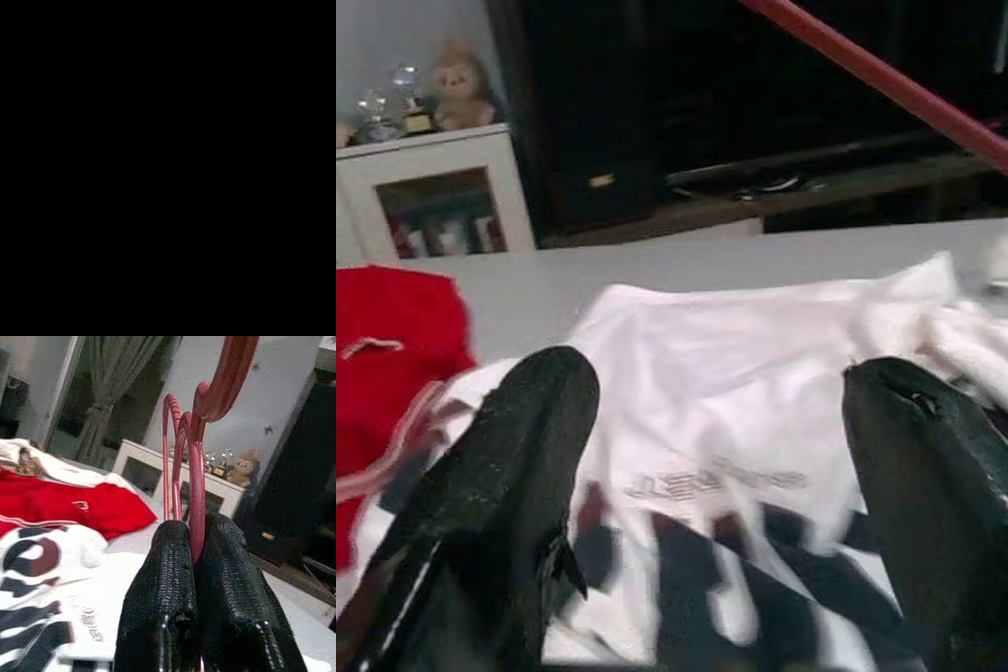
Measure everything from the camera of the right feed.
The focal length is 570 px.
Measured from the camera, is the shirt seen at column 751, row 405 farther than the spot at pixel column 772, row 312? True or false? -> false
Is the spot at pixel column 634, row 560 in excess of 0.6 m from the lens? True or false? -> false
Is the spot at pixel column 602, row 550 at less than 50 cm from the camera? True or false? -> true
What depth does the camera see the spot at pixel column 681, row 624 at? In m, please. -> 0.217 m
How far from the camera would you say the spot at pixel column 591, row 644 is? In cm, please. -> 21.7 cm
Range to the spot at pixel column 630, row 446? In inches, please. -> 13.1 in
